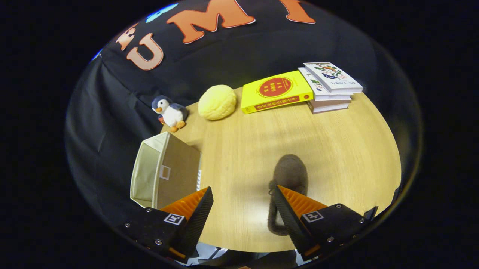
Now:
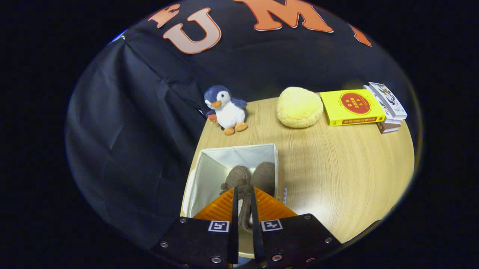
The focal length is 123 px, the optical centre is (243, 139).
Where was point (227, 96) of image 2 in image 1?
[165, 103]
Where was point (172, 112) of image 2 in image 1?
[142, 118]
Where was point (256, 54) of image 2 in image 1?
[191, 63]
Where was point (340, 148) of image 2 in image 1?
[250, 133]
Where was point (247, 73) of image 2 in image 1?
[189, 79]
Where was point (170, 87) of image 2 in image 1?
[138, 98]
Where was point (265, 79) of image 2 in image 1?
[203, 82]
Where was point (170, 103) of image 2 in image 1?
[139, 111]
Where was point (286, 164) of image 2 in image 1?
[201, 153]
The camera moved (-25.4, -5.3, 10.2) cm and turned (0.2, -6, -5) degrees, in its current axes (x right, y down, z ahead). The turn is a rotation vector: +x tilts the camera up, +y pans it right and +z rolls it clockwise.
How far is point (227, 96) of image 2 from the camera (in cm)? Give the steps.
Match in image 1: (165, 103)
Lens distortion: too large to triangulate
Estimated depth ~ 43.6 cm
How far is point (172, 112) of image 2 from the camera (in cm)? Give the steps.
Match in image 1: (142, 118)
Lens distortion: too large to triangulate
Estimated depth ~ 75.6 cm
